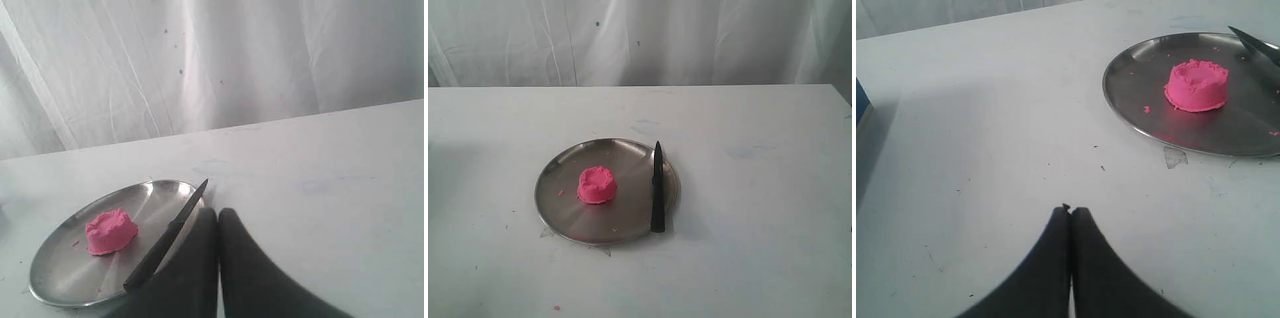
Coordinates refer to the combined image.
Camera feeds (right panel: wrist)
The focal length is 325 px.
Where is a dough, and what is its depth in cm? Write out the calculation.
Pixel: (1195, 85)
Edge pixels: (1195, 112), (1197, 60)
Span in the image = √((1197 − 1195)² + (112 − 60)²) = 52 px
Physical span ≈ 6.1 cm
Depth = focal length × physical span ÷ span in the image = 325 × 6.1 ÷ 52 = 38.1 cm
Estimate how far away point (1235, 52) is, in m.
0.46
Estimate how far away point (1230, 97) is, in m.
0.39
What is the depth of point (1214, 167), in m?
0.31
